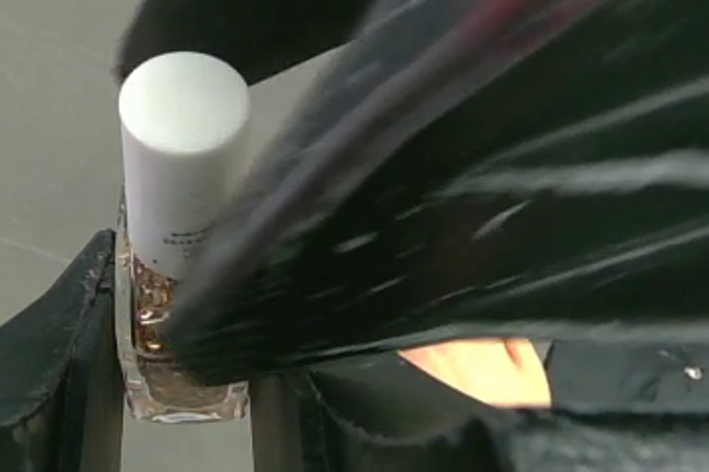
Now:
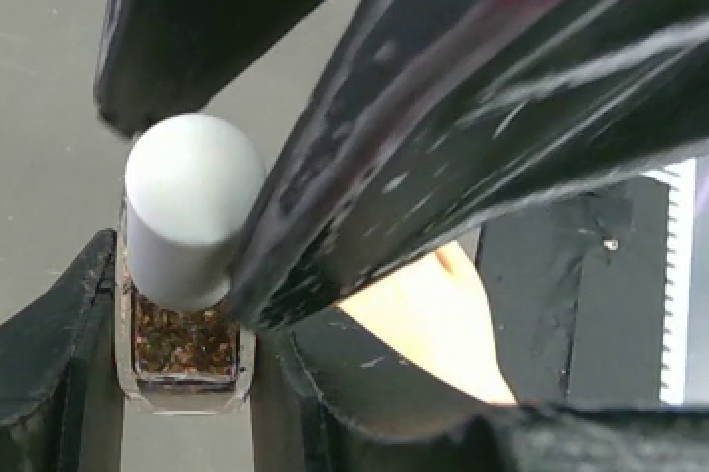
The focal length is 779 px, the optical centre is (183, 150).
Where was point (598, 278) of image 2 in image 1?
[676, 400]
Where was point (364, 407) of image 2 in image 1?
on the gripper
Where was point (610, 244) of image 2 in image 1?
[693, 373]
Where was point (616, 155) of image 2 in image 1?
moved
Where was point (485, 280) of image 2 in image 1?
[553, 381]
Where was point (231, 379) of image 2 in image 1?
moved
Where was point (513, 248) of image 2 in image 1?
[587, 356]
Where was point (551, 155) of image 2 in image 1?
moved
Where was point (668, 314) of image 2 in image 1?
out of view
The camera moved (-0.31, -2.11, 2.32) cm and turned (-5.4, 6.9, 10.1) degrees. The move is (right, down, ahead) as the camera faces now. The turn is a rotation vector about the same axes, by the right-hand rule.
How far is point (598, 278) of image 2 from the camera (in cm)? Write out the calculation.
In image 1: (676, 400)
Lens distortion: too large to triangulate
Estimated depth ≈ 46.3 cm
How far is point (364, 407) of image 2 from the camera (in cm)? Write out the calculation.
In image 1: it moves with the camera, so can't triangulate
Estimated depth ≈ 7.2 cm
